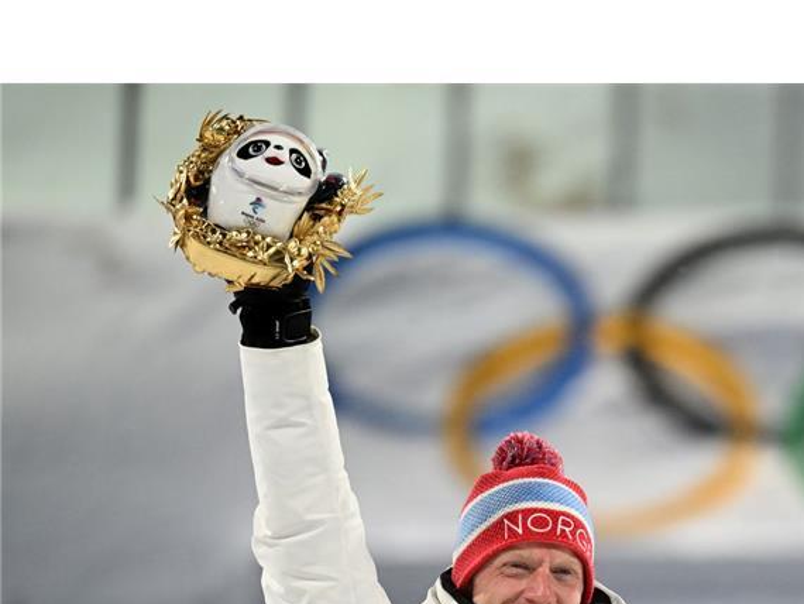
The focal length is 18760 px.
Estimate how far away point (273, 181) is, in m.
28.18
